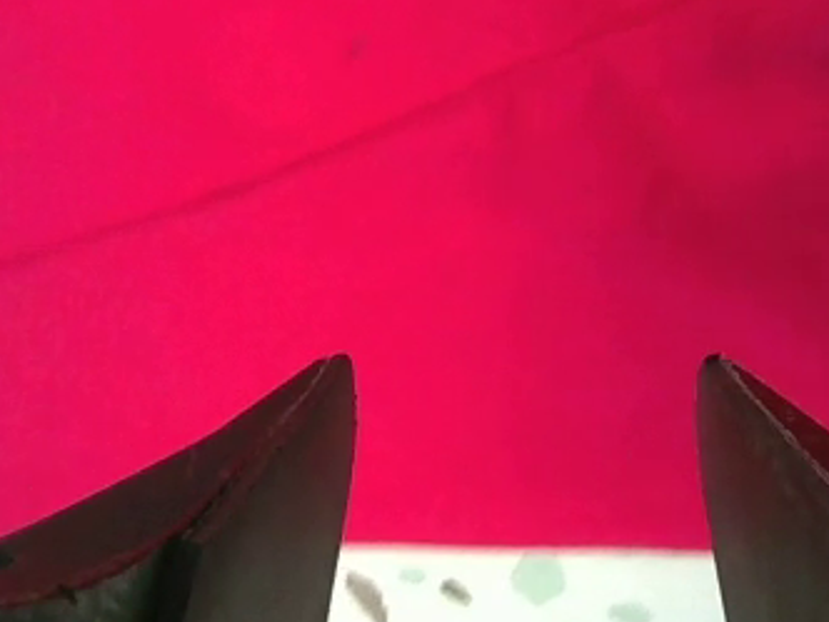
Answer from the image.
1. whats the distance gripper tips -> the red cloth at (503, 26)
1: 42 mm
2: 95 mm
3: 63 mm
2
